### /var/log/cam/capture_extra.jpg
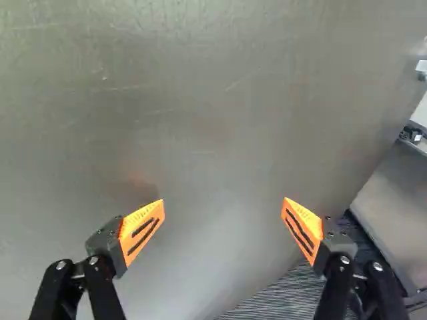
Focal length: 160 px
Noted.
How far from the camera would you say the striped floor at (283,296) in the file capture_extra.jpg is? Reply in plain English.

Approximately 79.4 cm.

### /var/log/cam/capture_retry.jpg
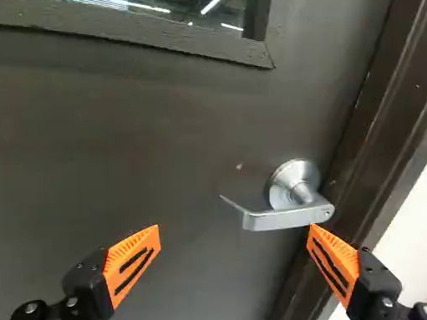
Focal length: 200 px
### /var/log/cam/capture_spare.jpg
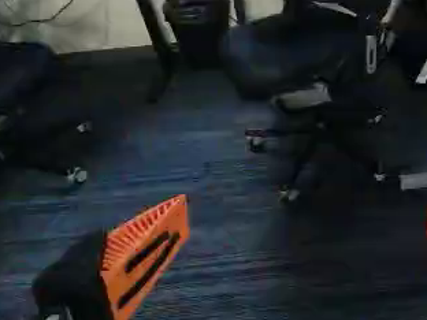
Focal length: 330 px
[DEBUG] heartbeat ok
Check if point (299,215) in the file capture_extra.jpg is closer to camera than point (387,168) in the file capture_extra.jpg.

Yep.

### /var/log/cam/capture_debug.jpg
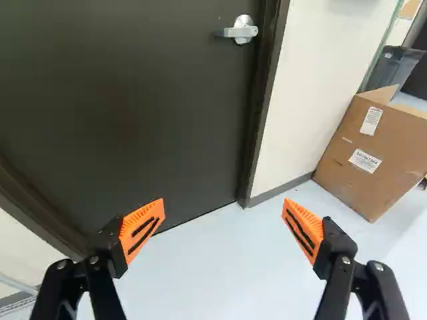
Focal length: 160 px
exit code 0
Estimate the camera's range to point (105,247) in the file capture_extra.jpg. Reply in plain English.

Point (105,247) in the file capture_extra.jpg sits about 11.0 cm away.

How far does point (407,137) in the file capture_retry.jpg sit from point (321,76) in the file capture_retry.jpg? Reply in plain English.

I'd say 12.0 cm.

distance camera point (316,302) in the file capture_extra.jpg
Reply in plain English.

Point (316,302) in the file capture_extra.jpg sits about 76.9 cm away.

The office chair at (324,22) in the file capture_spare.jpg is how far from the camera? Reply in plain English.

108.0 cm or so.

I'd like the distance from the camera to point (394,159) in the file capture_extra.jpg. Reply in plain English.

Close to 85.1 cm.

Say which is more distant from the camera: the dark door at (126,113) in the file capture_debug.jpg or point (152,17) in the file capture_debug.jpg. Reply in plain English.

The dark door at (126,113) in the file capture_debug.jpg, it's more distant.

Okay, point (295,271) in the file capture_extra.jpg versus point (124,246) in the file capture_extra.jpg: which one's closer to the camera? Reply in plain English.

Point (124,246) in the file capture_extra.jpg is closer.

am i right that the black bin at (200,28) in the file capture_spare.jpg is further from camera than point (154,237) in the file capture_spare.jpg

Yep.

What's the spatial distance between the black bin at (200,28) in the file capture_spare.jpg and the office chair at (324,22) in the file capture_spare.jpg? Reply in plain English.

Roughly 103.0 cm in a straight line.

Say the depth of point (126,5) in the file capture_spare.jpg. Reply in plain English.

Estimated at 219.7 cm.

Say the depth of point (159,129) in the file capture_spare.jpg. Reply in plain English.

I'd estimate 177.5 cm.

